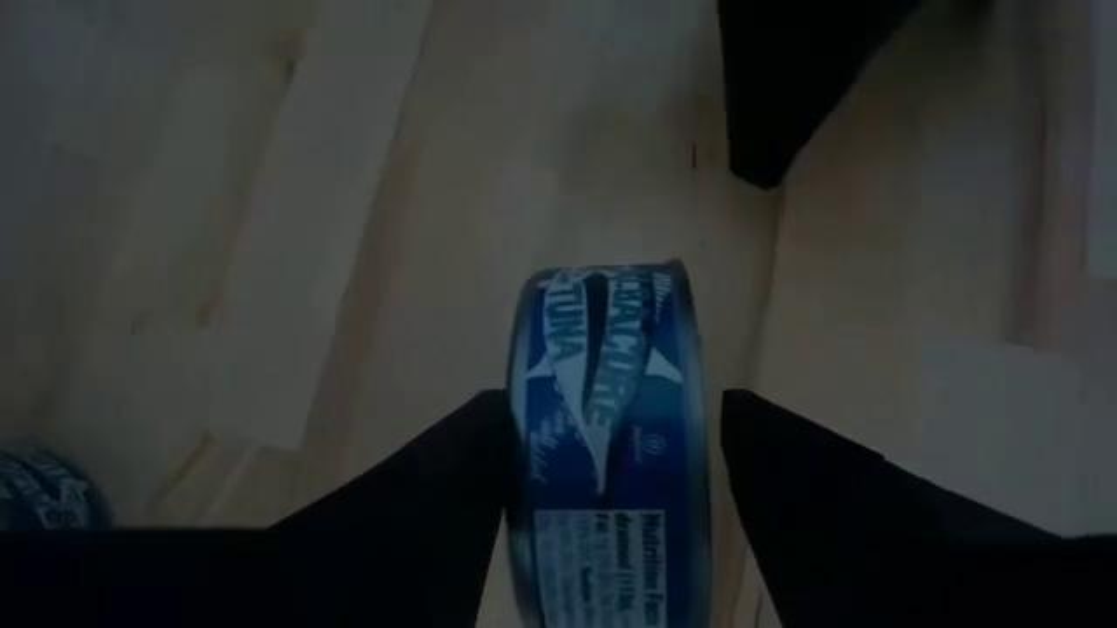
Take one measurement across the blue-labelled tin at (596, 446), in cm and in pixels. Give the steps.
Real size: about 3.0 cm
Edge pixels: (520, 449), (705, 444)
Size in the image = sqrt((705 - 520)^2 + (449 - 444)^2) = 185 px
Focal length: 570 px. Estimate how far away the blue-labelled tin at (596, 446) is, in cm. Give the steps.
Depth = focal length * real size / size in the image = 570 * 3.0 / 185 = 9.2 cm
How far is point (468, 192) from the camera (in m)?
0.196
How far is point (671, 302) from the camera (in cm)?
9.9
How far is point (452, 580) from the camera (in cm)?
7.1
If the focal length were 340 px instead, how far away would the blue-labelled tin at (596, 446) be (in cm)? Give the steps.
Depth = focal length * real size / size in the image = 340 * 3.0 / 185 = 5.5 cm
